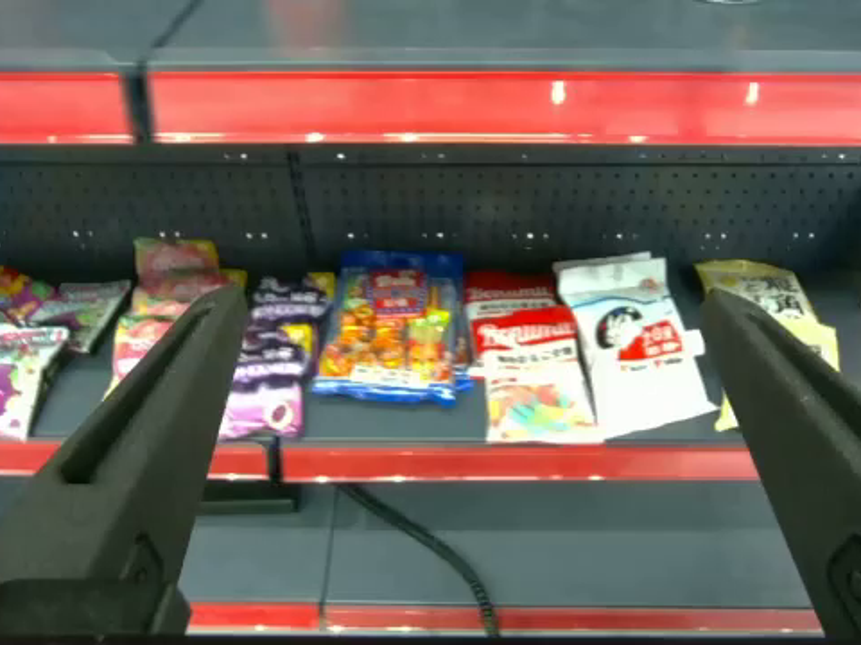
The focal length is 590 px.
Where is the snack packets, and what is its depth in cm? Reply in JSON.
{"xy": [397, 332], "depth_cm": 69.8}
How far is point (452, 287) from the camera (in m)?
0.754
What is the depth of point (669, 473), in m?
0.643
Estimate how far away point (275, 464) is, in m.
0.638
